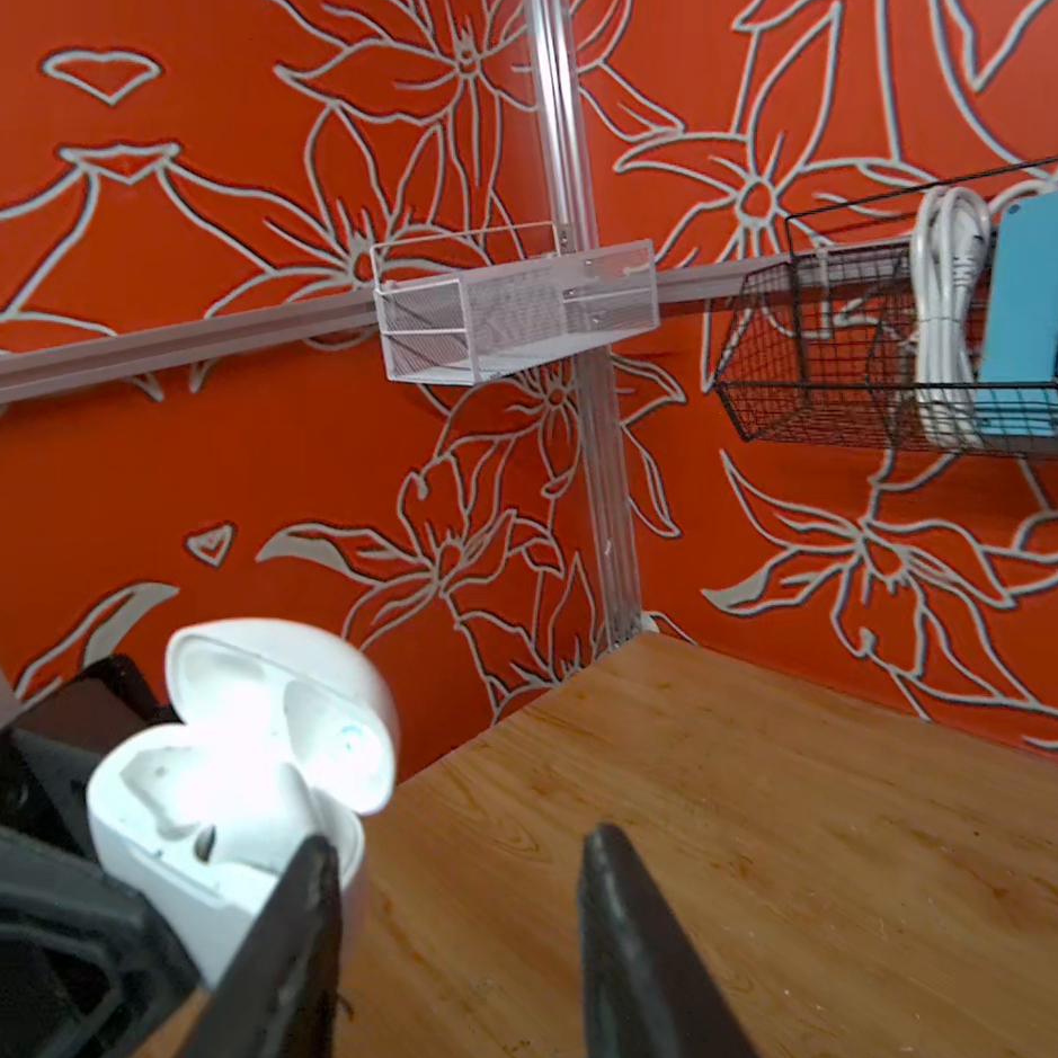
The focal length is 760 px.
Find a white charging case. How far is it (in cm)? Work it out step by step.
Location: (279, 698)
Edges: (96, 770), (362, 827)
Apparent span = sqrt((362 - 96)**2 + (827 - 770)**2) = 272 px
Actual span ~ 4.6 cm
Distance from the camera = focal length * actual span / apparent span = 760 * 4.6 / 272 = 12.9 cm
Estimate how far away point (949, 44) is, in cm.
57.6
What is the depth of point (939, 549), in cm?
67.2
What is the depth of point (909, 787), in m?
0.61
